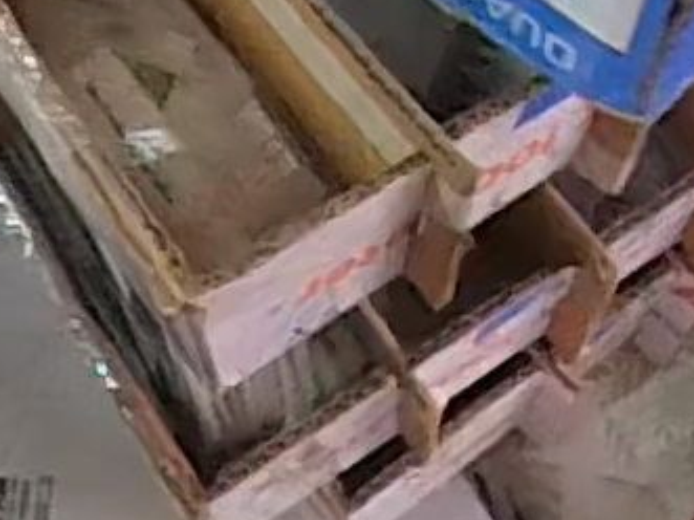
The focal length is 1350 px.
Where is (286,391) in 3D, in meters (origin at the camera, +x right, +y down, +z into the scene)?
(-0.018, 0.040, 0.418)

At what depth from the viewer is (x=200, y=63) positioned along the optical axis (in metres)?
0.40

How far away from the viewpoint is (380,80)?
0.33 meters

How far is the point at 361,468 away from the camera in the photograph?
1.519ft

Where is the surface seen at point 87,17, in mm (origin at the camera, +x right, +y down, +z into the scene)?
(-79, -74, 412)

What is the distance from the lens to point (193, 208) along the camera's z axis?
1.284 feet

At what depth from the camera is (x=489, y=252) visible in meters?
0.46

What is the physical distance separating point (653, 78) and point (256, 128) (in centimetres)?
12.7

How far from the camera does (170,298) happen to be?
0.32 meters

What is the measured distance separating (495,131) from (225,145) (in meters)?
0.09

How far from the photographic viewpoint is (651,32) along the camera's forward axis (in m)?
0.28

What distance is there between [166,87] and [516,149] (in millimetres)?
108

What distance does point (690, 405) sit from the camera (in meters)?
0.55

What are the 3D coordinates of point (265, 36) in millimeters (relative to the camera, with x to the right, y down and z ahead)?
(-23, -63, 378)

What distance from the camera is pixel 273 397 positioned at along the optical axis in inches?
16.41
